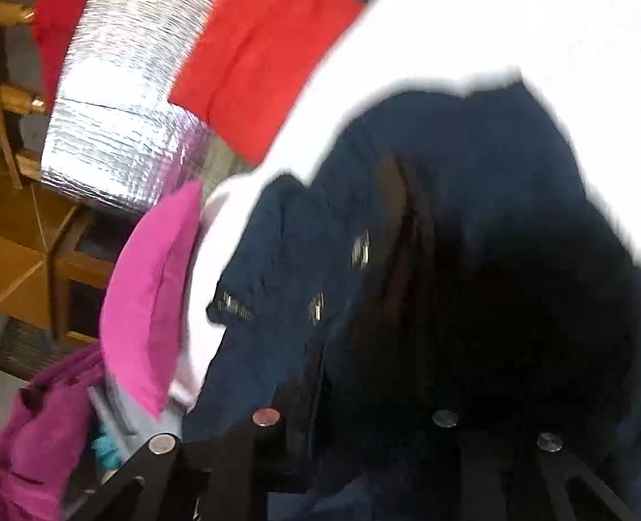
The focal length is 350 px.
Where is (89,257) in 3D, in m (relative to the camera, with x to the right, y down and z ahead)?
(-0.663, -0.010, 0.822)

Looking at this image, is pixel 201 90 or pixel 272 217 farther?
pixel 201 90

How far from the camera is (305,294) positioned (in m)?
0.231

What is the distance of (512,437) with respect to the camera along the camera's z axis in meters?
0.061

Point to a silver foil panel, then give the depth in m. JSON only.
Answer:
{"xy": [165, 34], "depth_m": 0.631}

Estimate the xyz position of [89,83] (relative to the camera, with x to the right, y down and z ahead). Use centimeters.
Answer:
(-60.7, -44.9, 65.0)

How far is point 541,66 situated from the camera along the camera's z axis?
0.463ft

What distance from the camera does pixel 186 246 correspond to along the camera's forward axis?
20.34 inches

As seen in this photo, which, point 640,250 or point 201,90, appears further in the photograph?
point 201,90

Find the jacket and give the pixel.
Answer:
(485, 179)

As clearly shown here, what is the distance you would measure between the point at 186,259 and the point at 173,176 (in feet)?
1.593

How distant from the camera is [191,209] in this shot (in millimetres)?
493

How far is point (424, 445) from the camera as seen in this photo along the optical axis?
7.1cm

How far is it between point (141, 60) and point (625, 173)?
0.923 meters

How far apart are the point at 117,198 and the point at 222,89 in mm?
502

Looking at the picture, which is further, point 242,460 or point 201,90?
point 201,90

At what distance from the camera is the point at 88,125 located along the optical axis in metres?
0.722

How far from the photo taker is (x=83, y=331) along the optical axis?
931 millimetres

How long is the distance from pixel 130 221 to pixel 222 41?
2.025 ft
